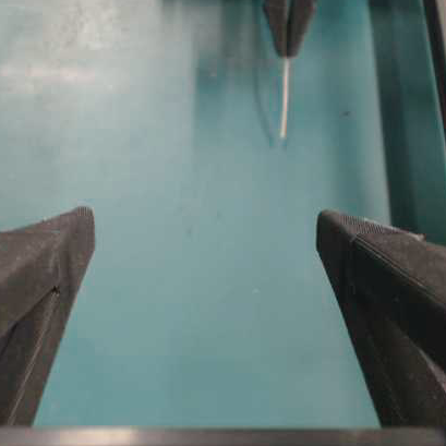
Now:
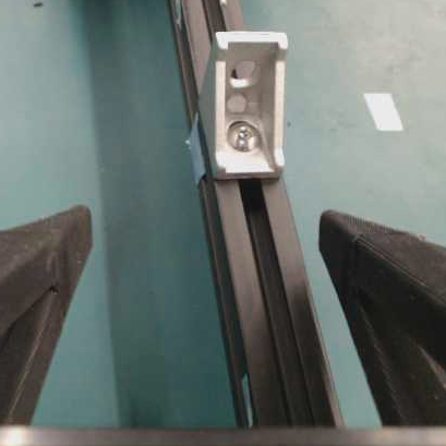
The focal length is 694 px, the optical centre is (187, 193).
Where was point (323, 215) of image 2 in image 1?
on the gripper
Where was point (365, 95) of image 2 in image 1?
out of view
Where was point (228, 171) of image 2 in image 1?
out of view
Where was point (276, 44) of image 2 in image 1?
out of view
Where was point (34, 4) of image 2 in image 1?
[344, 112]
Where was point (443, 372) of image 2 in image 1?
on the gripper
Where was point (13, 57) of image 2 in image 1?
[332, 149]
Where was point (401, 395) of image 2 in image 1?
on the gripper
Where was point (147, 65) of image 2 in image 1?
[422, 162]
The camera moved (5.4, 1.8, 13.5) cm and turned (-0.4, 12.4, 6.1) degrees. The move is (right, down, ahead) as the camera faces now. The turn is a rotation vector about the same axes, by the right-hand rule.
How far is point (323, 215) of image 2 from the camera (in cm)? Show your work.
In image 1: it moves with the camera, so can't triangulate
Depth by eye: about 16.4 cm
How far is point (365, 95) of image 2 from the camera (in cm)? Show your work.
In image 1: out of view, so can't triangulate
Depth by eye: about 25.9 cm
